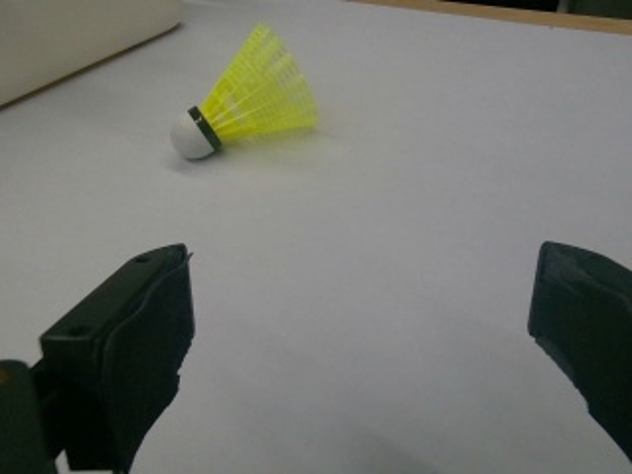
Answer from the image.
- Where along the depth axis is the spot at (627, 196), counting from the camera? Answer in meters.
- 0.204 m
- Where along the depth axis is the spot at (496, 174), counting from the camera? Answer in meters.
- 0.223 m
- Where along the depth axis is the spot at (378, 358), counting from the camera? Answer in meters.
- 0.154 m
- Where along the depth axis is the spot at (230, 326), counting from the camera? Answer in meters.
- 0.169 m
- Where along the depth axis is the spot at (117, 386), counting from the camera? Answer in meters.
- 0.065 m
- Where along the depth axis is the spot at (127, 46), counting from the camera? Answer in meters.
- 0.385 m
